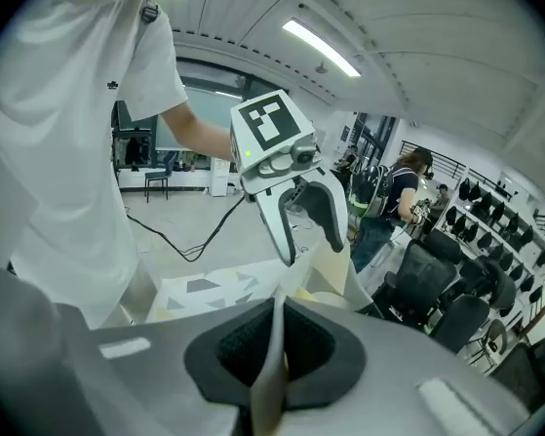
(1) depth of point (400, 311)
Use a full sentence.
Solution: The camera is separated from point (400, 311) by 0.84 m.
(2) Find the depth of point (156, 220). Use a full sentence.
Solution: The image puts point (156, 220) at a depth of 1.88 m.
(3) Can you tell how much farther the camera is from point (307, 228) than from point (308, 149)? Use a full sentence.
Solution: The difference in camera distance, point (307, 228) minus point (308, 149), is 2.49 m.
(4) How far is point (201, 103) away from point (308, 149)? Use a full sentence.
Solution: Point (308, 149) lies at a distance from point (201, 103) of about 3.58 m.
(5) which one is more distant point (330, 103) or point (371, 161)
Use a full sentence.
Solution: Of point (330, 103) and point (371, 161), the one sitting further away is point (371, 161).
